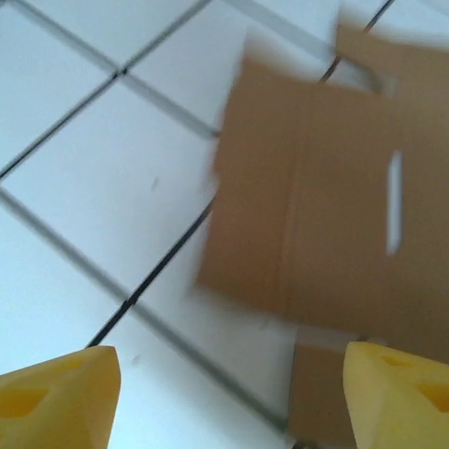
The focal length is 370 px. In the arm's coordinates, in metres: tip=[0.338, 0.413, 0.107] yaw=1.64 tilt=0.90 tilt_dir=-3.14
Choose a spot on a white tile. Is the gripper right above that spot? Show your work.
White tile: pixel (4, 79)
Spot straight below the gripper: (217, 381)
Offset right in the image ≈ -0.127 m
Offset up in the image ≈ 0.167 m
Image right, in the arm's axes = (cos(yaw), sin(yaw)) = (cos(1.64), sin(1.64)) = (-0.069, 0.998)
Image up, in the arm's axes = (-sin(yaw), cos(yaw)) = (-0.998, -0.069)
Move = offset right × image right + offset up × image up = -0.127 × (-0.069, 0.998) + 0.167 × (-0.998, -0.069) = (-0.158, -0.138) m
New position = tip + move = (0.338, 0.413) + (-0.158, -0.138) = (0.180, 0.275) m
Length of the move = √((-0.158)² + (-0.138)²) = 0.210 m
Lined up (within 0.02 m)? 0.210 ≥ 0.02, so no
